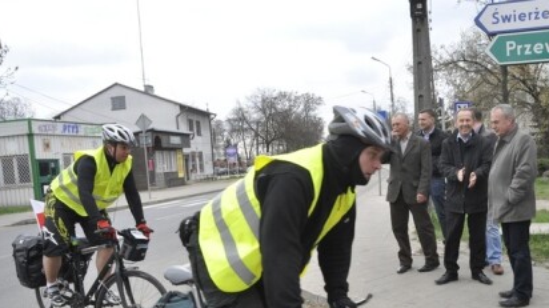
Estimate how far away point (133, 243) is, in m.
4.719
